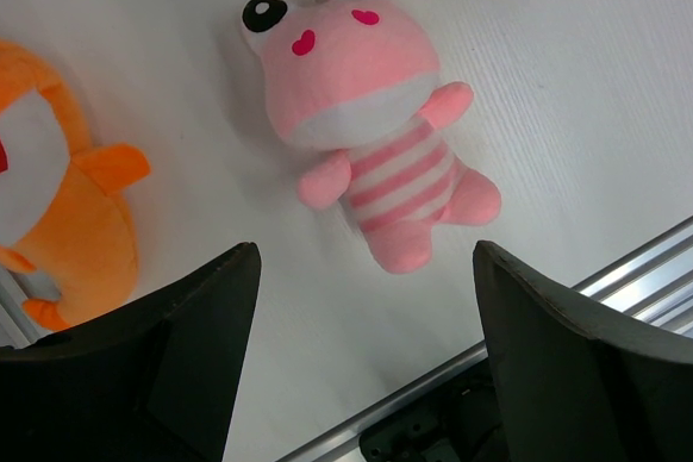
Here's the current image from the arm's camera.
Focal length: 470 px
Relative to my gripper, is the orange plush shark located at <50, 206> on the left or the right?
left
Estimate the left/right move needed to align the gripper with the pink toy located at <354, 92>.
0.7 centimetres to the left
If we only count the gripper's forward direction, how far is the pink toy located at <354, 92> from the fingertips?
roughly 13.1 centimetres
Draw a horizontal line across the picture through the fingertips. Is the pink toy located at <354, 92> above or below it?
above
